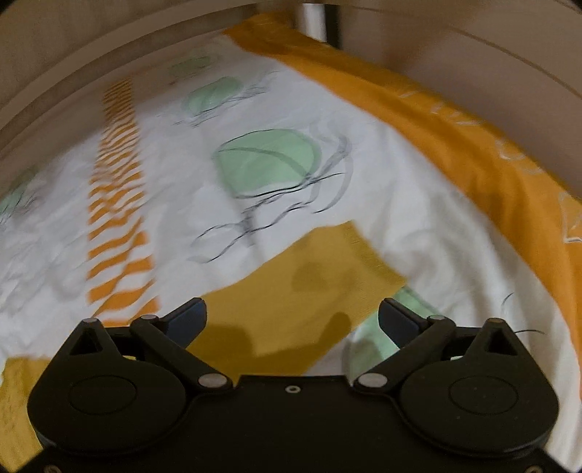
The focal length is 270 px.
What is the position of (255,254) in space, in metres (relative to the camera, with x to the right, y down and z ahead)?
(-0.032, 0.012, 0.226)

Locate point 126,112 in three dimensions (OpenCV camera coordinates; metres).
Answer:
(-0.373, -0.282, 0.472)

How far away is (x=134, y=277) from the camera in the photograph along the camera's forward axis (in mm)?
221

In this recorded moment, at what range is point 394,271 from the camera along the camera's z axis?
0.200 meters

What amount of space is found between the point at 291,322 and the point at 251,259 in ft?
0.212

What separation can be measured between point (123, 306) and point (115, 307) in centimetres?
1.1

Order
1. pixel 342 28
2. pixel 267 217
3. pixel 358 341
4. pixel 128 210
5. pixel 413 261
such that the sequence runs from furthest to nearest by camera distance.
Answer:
pixel 342 28
pixel 128 210
pixel 267 217
pixel 413 261
pixel 358 341

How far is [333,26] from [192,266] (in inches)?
25.77

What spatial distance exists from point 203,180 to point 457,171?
274 mm

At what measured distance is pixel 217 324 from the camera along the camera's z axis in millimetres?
191

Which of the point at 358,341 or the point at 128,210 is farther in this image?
the point at 128,210

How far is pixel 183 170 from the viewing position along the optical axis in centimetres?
31.0

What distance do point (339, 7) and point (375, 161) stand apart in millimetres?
504

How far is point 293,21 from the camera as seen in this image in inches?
23.85

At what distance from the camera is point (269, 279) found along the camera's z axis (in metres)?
0.209

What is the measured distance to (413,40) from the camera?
1.168ft

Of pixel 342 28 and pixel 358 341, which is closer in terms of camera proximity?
pixel 358 341

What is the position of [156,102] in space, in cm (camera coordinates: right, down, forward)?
(-28.6, -28.3, 46.1)

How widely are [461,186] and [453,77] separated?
0.246m

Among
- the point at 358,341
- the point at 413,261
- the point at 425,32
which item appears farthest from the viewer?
the point at 425,32

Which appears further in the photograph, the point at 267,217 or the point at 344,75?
the point at 344,75

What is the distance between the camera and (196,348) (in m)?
0.179

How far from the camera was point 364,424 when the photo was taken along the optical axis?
0.043 meters
